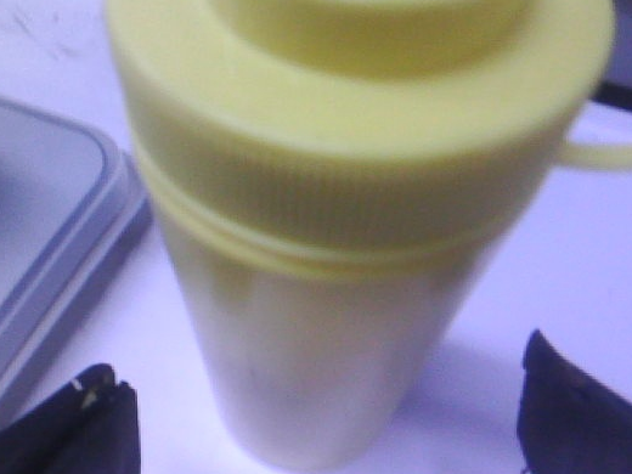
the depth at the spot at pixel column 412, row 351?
128 mm
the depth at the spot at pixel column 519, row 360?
225 mm
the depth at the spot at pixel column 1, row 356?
183 mm
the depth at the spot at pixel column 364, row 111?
73 mm
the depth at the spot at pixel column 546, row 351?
227 mm
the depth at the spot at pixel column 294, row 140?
69 mm
